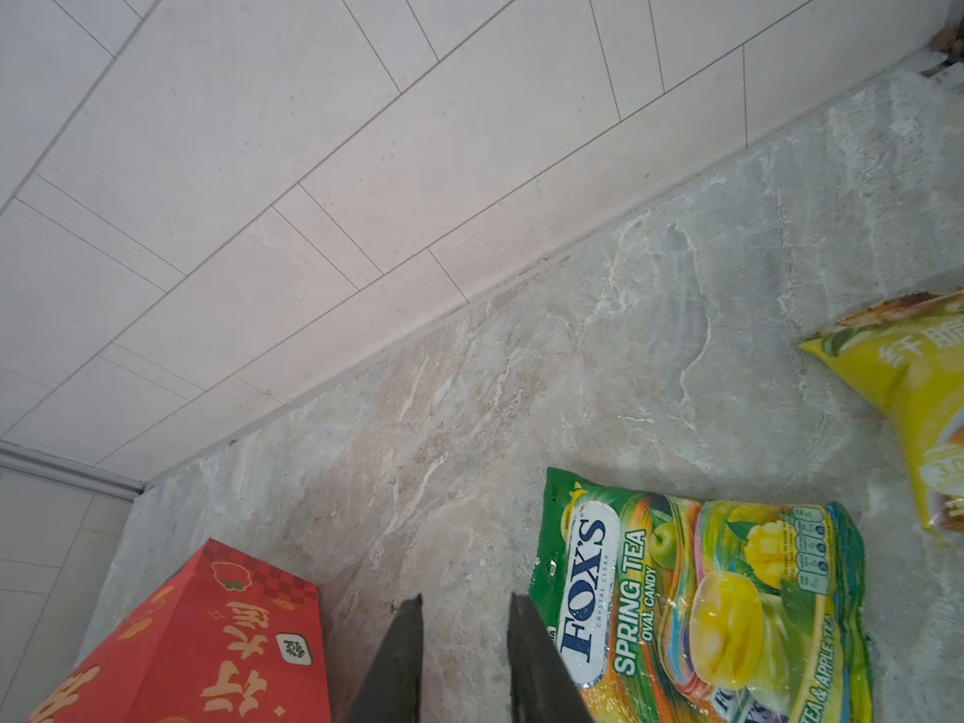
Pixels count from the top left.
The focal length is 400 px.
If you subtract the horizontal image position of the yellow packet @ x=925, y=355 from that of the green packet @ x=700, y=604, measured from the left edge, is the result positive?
No
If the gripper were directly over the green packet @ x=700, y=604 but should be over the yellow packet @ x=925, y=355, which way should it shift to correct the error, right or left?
Right
